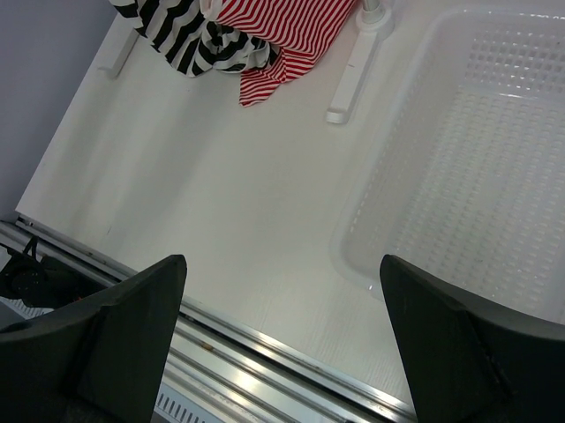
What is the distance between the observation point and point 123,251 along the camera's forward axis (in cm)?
60.0

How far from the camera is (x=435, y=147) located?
461mm

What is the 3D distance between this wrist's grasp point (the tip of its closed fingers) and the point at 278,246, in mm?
356

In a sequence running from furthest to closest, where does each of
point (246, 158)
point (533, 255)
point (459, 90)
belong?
point (246, 158) > point (459, 90) > point (533, 255)

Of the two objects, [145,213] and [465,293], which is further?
[145,213]

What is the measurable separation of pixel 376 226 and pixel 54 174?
2.229 ft

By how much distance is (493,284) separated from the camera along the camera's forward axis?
0.394 m

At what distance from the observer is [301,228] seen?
500 mm

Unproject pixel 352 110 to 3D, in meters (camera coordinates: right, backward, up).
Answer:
(0.100, -0.519, 0.158)

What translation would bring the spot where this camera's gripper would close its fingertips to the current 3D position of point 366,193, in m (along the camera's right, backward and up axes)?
(0.091, -0.231, 0.043)

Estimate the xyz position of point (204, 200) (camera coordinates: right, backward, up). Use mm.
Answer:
(-135, -571, 25)

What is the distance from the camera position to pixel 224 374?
478 millimetres

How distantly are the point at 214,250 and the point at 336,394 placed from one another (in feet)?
0.872

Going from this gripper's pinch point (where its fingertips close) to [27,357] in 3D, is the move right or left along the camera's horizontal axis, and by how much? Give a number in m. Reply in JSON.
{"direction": "left", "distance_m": 0.042}

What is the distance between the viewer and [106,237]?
2.046ft

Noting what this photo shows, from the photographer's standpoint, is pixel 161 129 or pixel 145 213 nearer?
pixel 145 213

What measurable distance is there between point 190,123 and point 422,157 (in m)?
0.405

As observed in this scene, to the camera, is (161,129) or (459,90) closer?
(459,90)

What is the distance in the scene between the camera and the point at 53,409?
6.8 centimetres

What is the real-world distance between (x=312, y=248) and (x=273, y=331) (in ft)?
0.416

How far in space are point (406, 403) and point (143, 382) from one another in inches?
15.08

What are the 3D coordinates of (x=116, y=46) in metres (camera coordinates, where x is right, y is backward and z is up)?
(-0.364, -0.736, 0.364)

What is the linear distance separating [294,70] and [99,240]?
1.506 feet

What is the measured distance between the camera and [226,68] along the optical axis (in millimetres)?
616

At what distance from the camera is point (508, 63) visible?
16.29 inches

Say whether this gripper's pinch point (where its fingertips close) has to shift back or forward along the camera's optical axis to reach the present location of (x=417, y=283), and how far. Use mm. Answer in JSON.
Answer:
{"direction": "back", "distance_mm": 41}

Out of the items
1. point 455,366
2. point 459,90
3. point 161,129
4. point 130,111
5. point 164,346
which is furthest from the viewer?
point 130,111
